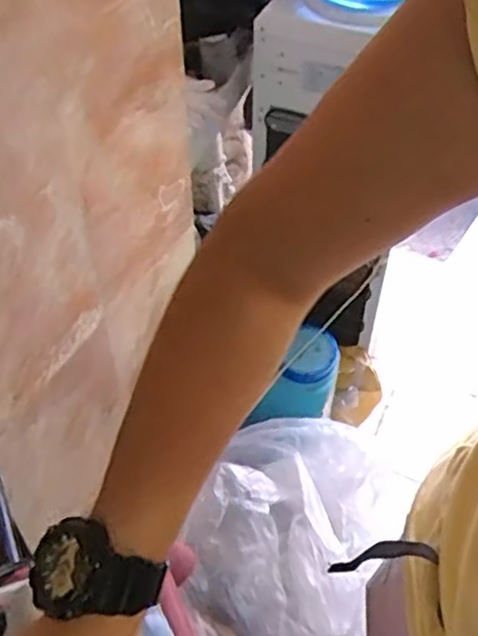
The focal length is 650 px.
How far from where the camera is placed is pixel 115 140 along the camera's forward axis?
675mm

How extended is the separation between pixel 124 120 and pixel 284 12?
559 millimetres

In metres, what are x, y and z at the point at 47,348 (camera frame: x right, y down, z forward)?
(-0.194, 0.029, 0.704)

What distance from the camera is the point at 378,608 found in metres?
0.60

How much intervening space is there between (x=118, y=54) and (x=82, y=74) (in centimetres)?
5.2

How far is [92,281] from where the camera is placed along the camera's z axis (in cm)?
72.5

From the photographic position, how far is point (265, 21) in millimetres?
1070

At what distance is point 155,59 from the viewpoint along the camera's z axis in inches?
26.47

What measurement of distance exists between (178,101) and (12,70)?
26.2cm

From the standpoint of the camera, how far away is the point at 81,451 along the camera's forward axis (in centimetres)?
83.9

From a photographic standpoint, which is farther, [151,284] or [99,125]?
[151,284]

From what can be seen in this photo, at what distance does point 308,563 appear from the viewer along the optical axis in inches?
36.63

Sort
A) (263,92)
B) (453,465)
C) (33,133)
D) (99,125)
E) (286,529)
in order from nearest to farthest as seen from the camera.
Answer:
(453,465) → (33,133) → (99,125) → (286,529) → (263,92)

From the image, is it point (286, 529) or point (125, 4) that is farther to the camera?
point (286, 529)

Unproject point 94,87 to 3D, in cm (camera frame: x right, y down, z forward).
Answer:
(-13.2, -21.5, 60.7)

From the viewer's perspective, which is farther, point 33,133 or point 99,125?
point 99,125

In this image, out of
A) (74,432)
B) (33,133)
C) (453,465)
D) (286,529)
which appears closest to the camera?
(453,465)

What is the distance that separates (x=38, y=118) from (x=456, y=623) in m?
0.49

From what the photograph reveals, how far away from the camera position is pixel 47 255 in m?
0.64

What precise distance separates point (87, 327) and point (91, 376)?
0.08 metres

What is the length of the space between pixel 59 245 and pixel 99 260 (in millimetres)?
76

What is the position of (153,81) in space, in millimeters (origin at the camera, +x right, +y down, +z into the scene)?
(-89, -252, 685)

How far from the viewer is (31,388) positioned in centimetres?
70.9
